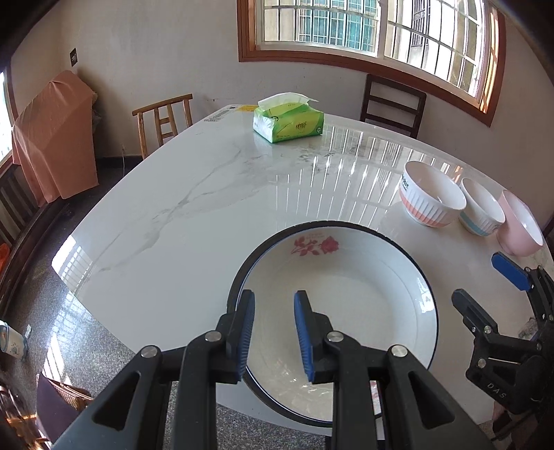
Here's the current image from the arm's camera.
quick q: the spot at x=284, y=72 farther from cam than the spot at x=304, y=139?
Yes.
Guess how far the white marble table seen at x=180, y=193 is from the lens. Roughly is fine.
Approx. 304 mm.
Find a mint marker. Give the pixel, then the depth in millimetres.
Not in view.
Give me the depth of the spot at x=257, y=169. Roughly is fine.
Approx. 340 mm.
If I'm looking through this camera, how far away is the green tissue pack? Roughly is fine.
Approx. 378 mm.
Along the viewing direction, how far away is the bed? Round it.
Bed not found.
